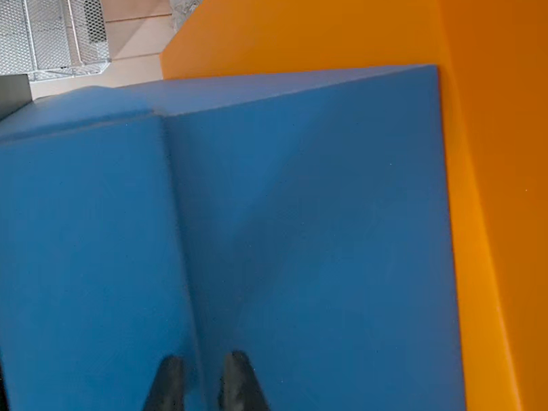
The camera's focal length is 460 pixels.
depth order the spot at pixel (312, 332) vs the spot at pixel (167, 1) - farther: The spot at pixel (167, 1)
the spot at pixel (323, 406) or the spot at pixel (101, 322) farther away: The spot at pixel (323, 406)
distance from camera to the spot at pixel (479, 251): 13.7 cm
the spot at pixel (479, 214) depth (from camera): 13.4 cm
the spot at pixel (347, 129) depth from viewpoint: 11.8 cm
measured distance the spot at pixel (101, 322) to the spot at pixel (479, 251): 10.1 cm
